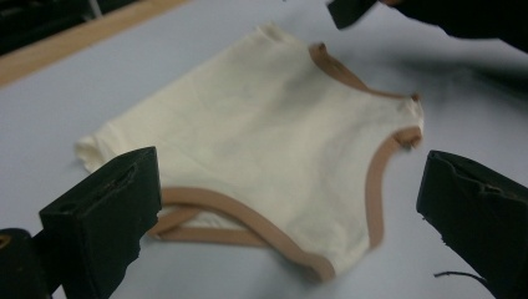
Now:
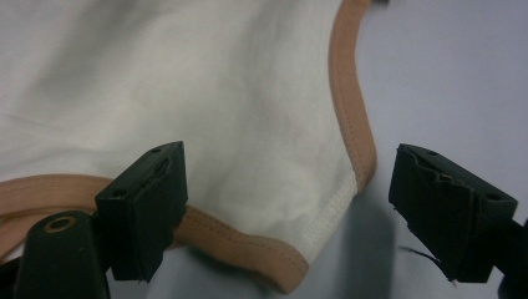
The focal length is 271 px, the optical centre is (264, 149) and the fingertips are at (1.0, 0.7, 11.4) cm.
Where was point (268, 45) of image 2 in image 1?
[335, 157]
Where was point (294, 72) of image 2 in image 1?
[346, 176]
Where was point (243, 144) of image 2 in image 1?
[312, 205]
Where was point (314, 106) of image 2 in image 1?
[353, 196]
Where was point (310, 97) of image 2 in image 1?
[352, 191]
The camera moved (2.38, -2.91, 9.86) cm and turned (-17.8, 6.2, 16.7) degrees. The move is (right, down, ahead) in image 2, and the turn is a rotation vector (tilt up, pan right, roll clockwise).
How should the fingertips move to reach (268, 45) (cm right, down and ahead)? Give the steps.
Match in image 1: (335, 157)
Lens distortion: small
Without the rotation = (335, 157) rotated by (17.8, -6.2, -16.7) degrees = (294, 55)
Parallax in x = 294 − 268 = 26 px
Pixels from centre = 294 − 264 = 30 px
Depth = (focal length × move right − pixels from centre × move ahead) ÷ parallax = (271 × 2.38 − 30 × 9.86) ÷ 26 = (644.98 − 295.8) ÷ 26 = 349.18 ÷ 26 = 13.4 cm
Right of the camera = (x − centre x) × depth ÷ focal length = (268 − 264) × 13.4 ÷ 271 = 0.2 cm
Down from the camera = (y − centre y) × depth ÷ focal length = (45 − 149) × 13.4 ÷ 271 = -5.1 cm
From the fingertips = (right, down, depth) − fingertips = (0.2, -5.1, 13.4) − (1.0, 0.7, 11.4) = (-0.8, -5.8, 2.0) cm
Between the fingers? no
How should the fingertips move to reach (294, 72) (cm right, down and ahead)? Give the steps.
Match in image 1: (346, 176)
Lens distortion: small
Without the rotation = (346, 176) rotated by (17.8, -6.2, -16.7) degrees = (309, 72)
Parallax in x = 309 − 294 = 15 px
Pixels from centre = 309 − 264 = 45 px
Depth = (focal length × move right − pixels from centre × move ahead) ÷ parallax = (271 × 2.38 − 45 × 9.86) ÷ 15 = (644.98 − 443.7) ÷ 15 = 201.28 ÷ 15 = 13.4 cm
Right of the camera = (x − centre x) × depth ÷ focal length = (294 − 264) × 13.4 ÷ 271 = 1.5 cm
Down from the camera = (y − centre y) × depth ÷ focal length = (72 − 149) × 13.4 ÷ 271 = -3.8 cm
From the fingertips = (right, down, depth) − fingertips = (1.5, -3.8, 13.4) − (1.0, 0.7, 11.4) = (0.5, -4.5, 2.0) cm
Between the fingers? no
